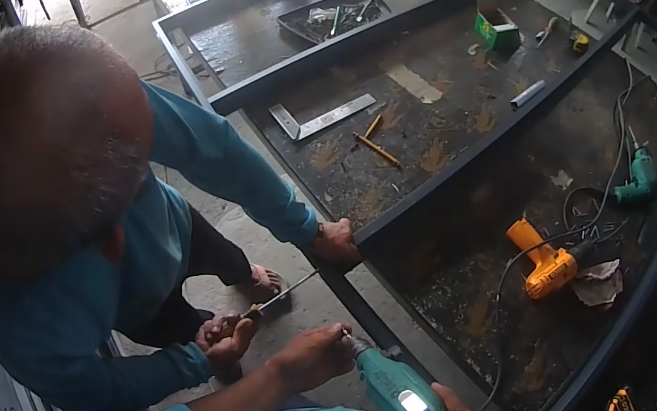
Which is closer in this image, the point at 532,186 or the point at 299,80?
the point at 532,186

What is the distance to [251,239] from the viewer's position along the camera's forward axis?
62.28 inches

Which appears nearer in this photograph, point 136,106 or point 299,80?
point 136,106

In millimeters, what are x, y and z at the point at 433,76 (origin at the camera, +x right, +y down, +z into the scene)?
(294, -353, 1015)

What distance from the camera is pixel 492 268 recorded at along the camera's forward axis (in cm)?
73.8

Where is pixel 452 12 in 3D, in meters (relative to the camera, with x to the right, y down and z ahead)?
(0.426, -0.647, 1.161)

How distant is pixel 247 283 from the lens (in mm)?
1426

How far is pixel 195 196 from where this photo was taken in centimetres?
172.0

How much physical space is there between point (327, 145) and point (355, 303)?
1.253ft

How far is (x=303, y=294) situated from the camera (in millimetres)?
1447

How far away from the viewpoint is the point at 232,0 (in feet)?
4.168

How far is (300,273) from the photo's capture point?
1.471 meters

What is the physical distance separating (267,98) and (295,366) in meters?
0.705

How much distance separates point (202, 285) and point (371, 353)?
45.52 inches

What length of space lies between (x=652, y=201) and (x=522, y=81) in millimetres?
523

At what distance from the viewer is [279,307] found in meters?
1.417

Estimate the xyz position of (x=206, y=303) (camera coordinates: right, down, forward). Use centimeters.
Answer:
(-46.9, 39.4, 143.9)

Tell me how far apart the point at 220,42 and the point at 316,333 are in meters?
0.980

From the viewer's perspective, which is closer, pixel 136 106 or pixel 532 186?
pixel 136 106

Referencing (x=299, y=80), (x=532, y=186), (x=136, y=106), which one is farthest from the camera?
(x=299, y=80)

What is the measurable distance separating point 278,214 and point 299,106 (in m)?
0.424

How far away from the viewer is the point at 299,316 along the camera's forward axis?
1.409 m

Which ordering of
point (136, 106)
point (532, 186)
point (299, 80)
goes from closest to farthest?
point (136, 106), point (532, 186), point (299, 80)
